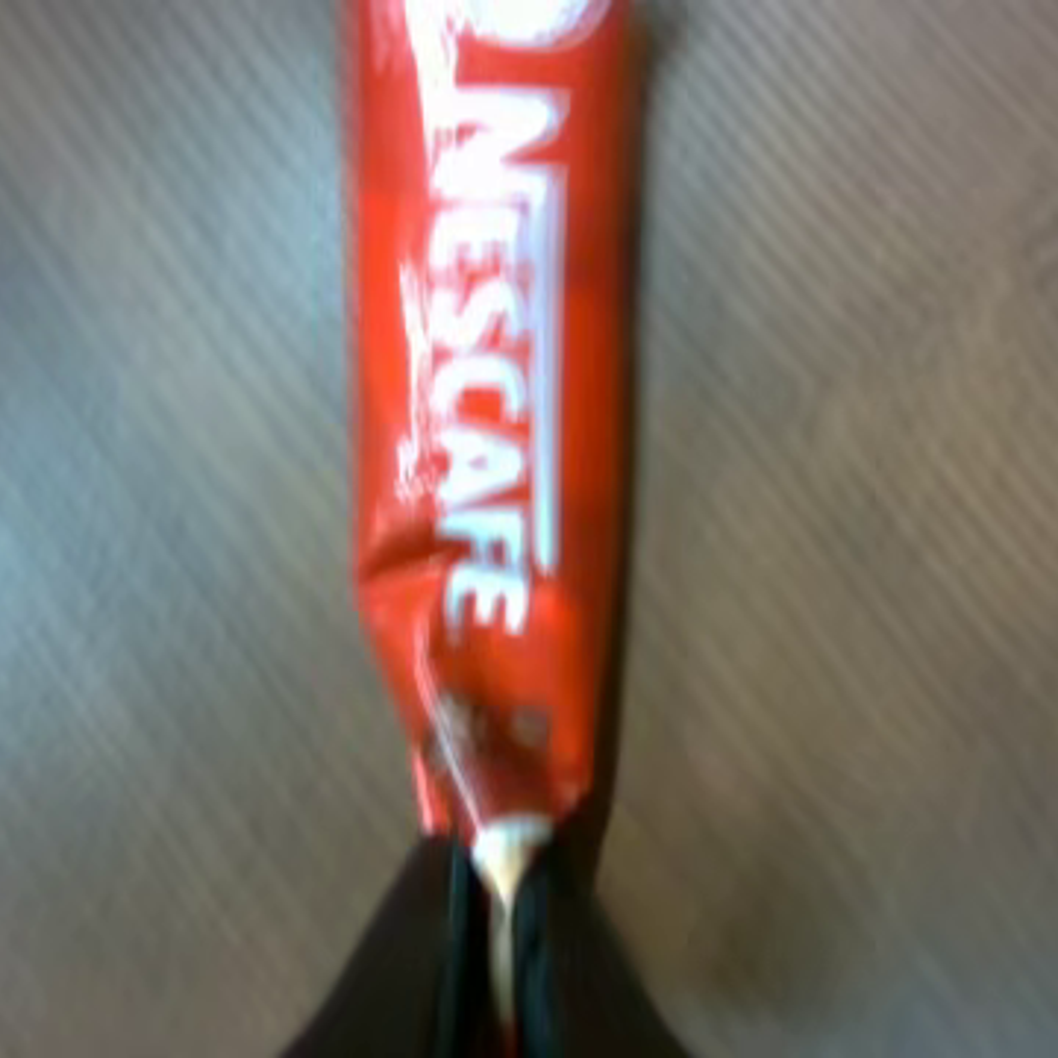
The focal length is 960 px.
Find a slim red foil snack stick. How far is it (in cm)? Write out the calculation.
Pixel: (489, 145)
Edges: (357, 446), (624, 446)
Span in pixels = 624 - 357 = 267 px
Actual span ≈ 2.6 cm
Distance = focal length * actual span / span in pixels = 960 * 2.6 / 267 = 9.3 cm
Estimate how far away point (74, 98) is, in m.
0.103
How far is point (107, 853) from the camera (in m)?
0.103
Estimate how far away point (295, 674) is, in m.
0.100
